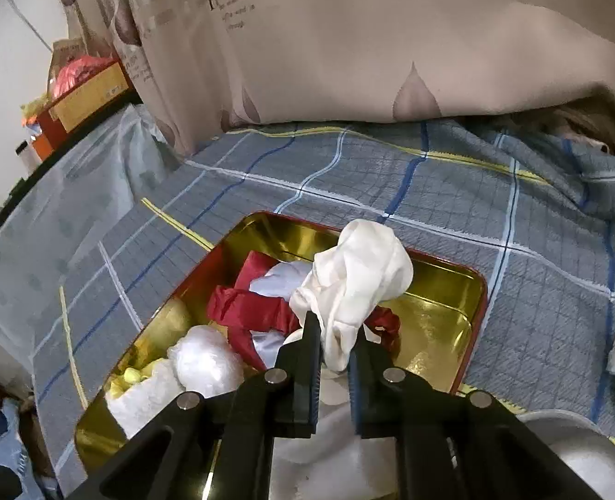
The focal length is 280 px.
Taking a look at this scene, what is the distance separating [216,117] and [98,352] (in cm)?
50.4

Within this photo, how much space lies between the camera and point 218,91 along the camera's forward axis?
502 mm

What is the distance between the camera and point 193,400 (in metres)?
0.07

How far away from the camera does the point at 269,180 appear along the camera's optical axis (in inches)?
13.19

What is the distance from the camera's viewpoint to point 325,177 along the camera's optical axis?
11.99 inches

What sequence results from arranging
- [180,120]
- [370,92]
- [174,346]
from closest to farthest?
[174,346] → [370,92] → [180,120]

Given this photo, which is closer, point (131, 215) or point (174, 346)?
point (174, 346)

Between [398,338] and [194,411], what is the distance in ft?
0.43

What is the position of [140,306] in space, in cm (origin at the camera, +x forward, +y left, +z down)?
(25.7, 17.5, 5.9)

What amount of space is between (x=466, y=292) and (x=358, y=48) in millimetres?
253

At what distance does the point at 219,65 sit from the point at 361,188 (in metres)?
0.41

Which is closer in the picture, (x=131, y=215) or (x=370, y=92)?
(x=370, y=92)

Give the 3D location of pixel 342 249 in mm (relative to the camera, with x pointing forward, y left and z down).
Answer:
(115, -14, 0)

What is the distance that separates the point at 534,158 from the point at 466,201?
0.09m

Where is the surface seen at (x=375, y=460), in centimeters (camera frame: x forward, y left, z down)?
(10.0, -2.8, 9.5)

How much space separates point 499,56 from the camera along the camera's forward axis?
166mm

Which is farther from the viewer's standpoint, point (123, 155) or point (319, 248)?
point (123, 155)

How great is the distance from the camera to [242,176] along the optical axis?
371 millimetres

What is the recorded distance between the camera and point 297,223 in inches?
7.80

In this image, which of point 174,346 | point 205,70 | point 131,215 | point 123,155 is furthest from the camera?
point 123,155

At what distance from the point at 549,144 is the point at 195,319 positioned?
334 mm

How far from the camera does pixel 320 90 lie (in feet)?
0.98

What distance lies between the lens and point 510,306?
149 mm
